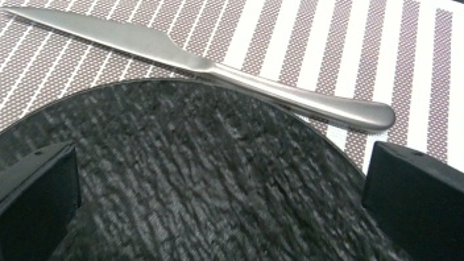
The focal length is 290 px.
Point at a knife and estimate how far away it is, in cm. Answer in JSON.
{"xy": [141, 41], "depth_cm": 16.7}
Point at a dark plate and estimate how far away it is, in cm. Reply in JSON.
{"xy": [222, 208], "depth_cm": 12.7}
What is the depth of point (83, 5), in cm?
17.7
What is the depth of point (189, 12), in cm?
18.1
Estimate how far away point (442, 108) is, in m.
0.171
